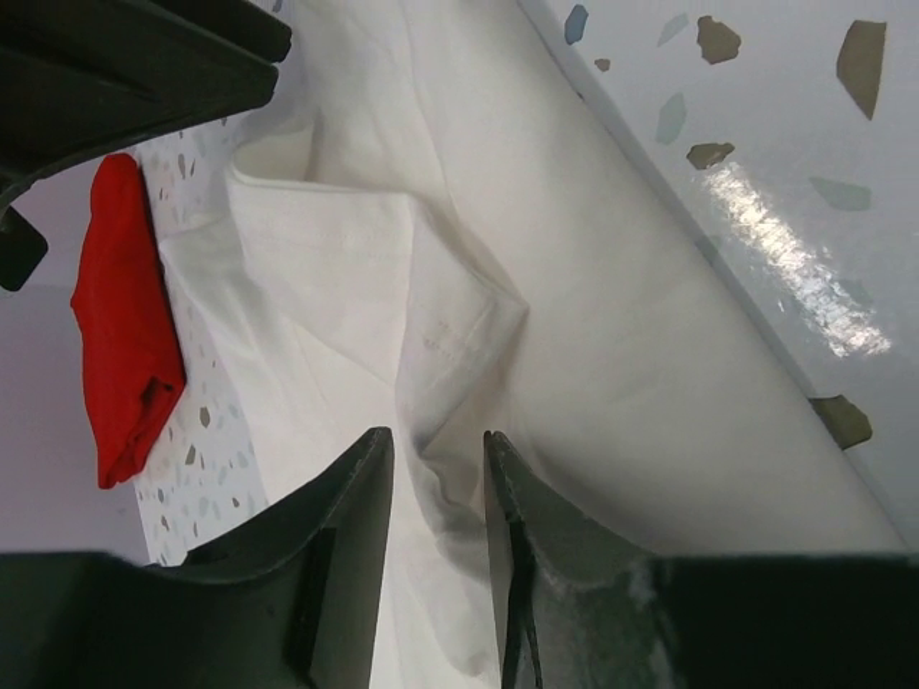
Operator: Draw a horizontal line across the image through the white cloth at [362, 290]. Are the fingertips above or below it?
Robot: below
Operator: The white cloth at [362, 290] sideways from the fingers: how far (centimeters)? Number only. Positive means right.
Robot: -2.8
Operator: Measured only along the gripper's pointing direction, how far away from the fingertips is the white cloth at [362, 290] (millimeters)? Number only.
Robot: 62
